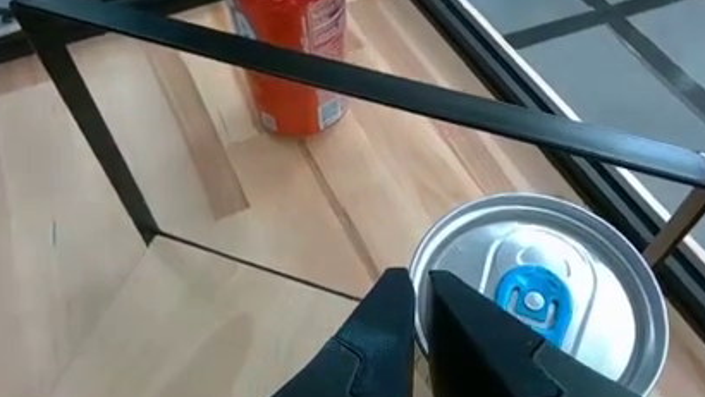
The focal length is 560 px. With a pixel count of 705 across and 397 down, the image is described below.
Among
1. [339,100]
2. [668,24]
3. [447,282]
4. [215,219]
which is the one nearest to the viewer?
[447,282]

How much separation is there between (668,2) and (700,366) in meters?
1.91

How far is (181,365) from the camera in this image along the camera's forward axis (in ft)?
0.79

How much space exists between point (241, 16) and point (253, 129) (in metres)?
0.10

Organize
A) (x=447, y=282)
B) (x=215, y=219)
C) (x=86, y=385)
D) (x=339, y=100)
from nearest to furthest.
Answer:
(x=447, y=282) < (x=86, y=385) < (x=215, y=219) < (x=339, y=100)

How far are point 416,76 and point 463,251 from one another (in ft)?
1.00

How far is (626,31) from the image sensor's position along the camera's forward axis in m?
1.73

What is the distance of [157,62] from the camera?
0.42 metres

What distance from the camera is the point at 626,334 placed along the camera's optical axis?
4.28 inches

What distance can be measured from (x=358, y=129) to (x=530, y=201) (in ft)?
0.86

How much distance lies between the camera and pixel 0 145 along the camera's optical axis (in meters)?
0.38

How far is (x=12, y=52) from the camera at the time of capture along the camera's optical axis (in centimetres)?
42.2

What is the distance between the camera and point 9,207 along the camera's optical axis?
1.141 feet

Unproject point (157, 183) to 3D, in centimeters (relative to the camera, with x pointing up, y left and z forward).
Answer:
(1.0, 12.1, 35.6)

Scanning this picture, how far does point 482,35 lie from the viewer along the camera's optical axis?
1.340 ft

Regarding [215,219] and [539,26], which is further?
[539,26]

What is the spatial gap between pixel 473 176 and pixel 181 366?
20.5 centimetres

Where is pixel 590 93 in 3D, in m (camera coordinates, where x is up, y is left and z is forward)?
(0.298, -0.679, 1.578)

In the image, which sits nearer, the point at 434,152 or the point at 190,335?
the point at 190,335

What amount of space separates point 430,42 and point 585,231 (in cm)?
33.4

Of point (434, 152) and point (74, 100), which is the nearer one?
point (74, 100)

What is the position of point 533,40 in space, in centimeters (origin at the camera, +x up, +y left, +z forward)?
(48.9, -56.2, 172.5)

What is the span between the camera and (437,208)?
0.34m
